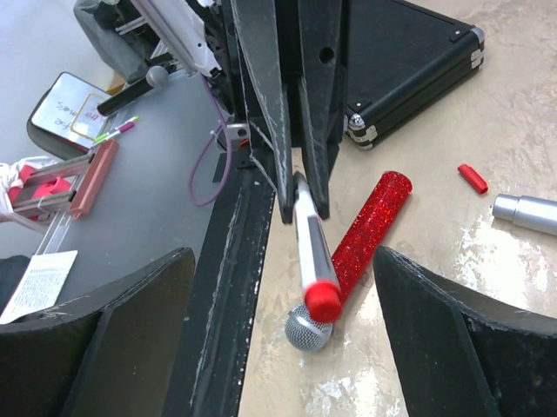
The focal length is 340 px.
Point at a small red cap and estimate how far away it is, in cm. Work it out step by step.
Pixel: (322, 299)
Edge pixels: (323, 281), (323, 322)
Size in pixels = 322 − 281 = 41 px
Actual size ≈ 1.1 cm
Depth = focal length × actual size ÷ size in pixels = 340 × 1.1 ÷ 41 = 9.1 cm
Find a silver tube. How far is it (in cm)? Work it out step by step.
Pixel: (533, 213)
Edge pixels: (523, 226), (530, 196)
Size in pixels = √((530 − 523)² + (226 − 196)²) = 31 px
Actual size ≈ 3.1 cm
Depth = focal length × actual size ÷ size in pixels = 340 × 3.1 ÷ 31 = 34.0 cm
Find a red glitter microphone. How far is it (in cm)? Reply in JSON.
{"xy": [352, 255], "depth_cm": 37.9}
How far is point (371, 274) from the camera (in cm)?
39.6
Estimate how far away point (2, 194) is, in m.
0.841
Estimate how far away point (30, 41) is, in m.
2.295
